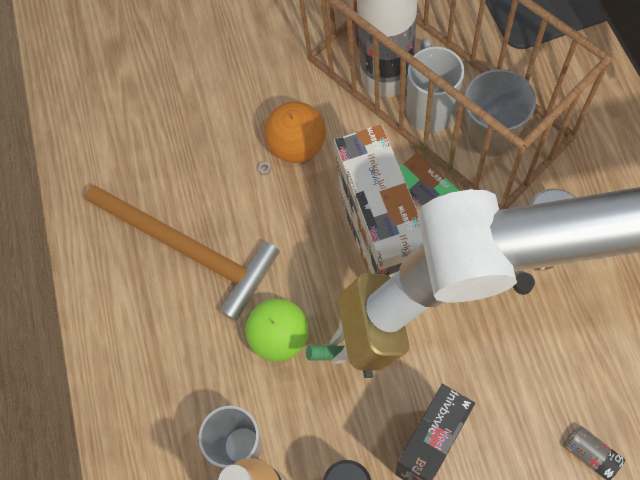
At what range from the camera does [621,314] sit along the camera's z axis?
1.025 m

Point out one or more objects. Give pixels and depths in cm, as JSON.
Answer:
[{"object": "cup", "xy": [502, 104], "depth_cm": 110.3}, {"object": "box", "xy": [376, 200], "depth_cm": 89.7}]

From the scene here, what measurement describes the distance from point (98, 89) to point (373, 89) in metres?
0.412

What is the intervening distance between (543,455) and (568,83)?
521 millimetres

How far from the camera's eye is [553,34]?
45.86 inches

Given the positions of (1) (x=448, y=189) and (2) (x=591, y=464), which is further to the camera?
(1) (x=448, y=189)

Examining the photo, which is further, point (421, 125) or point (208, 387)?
point (421, 125)

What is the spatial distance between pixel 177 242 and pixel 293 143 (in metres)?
0.205

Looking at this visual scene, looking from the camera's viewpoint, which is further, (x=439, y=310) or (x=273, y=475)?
(x=439, y=310)

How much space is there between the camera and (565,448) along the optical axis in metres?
0.973

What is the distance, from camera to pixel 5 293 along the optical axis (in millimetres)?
1972

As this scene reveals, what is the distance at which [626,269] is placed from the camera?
3.427 ft

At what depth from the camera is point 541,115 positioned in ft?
3.684

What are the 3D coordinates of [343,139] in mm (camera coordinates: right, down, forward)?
(27, -116, 926)

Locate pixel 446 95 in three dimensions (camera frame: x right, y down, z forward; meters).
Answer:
(0.164, -0.188, 1.046)

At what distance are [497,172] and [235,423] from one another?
48.6 cm

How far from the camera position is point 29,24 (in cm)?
125.5

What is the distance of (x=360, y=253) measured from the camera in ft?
3.537
